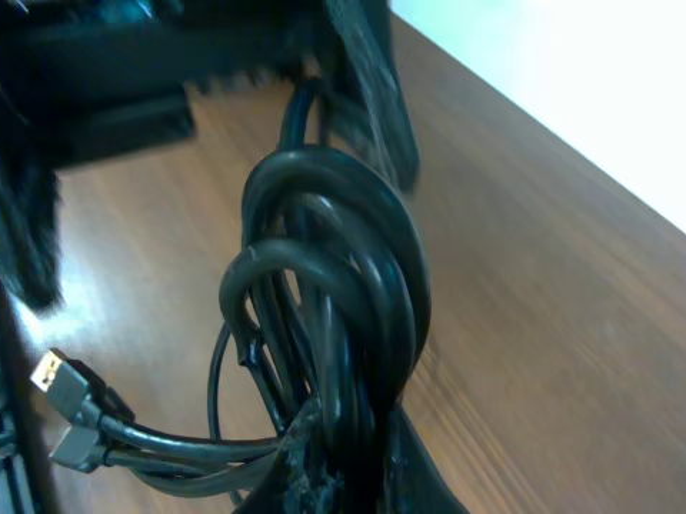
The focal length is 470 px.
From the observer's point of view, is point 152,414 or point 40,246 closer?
point 40,246

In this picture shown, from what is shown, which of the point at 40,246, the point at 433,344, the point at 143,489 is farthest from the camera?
the point at 433,344

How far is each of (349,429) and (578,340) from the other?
1.599 feet

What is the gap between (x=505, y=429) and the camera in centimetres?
43.6

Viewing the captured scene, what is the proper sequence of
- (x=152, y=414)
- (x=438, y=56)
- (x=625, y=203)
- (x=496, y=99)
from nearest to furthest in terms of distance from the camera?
1. (x=152, y=414)
2. (x=625, y=203)
3. (x=496, y=99)
4. (x=438, y=56)

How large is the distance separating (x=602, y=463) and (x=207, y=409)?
374mm

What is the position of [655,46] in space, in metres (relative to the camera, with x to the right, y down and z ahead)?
(0.358, -0.242, 0.510)

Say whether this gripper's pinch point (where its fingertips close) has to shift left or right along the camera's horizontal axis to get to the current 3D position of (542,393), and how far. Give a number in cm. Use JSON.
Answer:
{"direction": "right", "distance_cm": 19.6}

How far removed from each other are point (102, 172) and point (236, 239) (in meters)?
0.226

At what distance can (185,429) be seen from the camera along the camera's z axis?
1.443ft

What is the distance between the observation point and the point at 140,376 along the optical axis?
0.470 meters

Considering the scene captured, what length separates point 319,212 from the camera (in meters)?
0.099

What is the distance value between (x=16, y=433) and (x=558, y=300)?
55.4 centimetres

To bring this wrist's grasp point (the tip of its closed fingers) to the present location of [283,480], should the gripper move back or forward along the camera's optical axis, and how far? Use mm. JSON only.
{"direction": "back", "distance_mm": 31}

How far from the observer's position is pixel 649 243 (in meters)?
0.565

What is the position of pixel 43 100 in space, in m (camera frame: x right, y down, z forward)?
(-0.098, -0.051, 0.155)

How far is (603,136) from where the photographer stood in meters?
0.616

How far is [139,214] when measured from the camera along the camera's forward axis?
0.592 m

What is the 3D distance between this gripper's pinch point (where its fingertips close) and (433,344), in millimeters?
408

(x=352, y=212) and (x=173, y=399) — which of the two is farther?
(x=173, y=399)

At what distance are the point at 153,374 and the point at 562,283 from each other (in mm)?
458

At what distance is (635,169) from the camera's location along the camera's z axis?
0.597 m

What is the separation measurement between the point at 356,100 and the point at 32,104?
0.106 m

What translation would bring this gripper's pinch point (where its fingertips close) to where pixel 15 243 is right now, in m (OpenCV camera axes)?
(-0.078, -0.038, 0.012)

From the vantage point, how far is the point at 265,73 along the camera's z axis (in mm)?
183

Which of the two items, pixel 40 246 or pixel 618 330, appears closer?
pixel 40 246

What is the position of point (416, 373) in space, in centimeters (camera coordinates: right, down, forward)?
(7.5, 11.8, 46.9)
